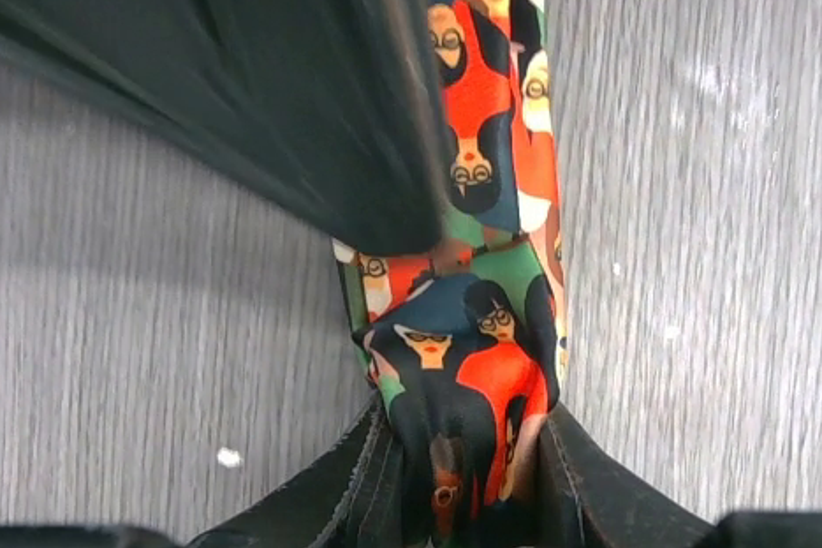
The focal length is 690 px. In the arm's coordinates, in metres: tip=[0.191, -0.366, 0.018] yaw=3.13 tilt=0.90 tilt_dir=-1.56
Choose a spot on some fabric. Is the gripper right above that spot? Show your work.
Fabric: pixel (458, 326)
Spot straight below the gripper: (470, 410)
Gap right in the picture ≈ -0.001 m
Gap up in the picture ≈ 0.018 m
Picture right, in the arm's axes = (cos(yaw), sin(yaw)) = (cos(3.13), sin(3.13)) = (-1.000, 0.012)
Picture up, in the arm's axes = (-sin(yaw), cos(yaw)) = (-0.012, -1.000)
Move = gap right × picture right + gap up × picture up = -0.001 × (-1.000, 0.012) + 0.018 × (-0.012, -1.000) = (0.001, -0.018) m
Goal = tip + move = (0.191, -0.366) + (0.001, -0.018) = (0.192, -0.384) m
Distance to move = √(0.001² + (-0.018)²) = 0.018 m
Lined up (within 0.02 m)? 0.018 < 0.02, so yes
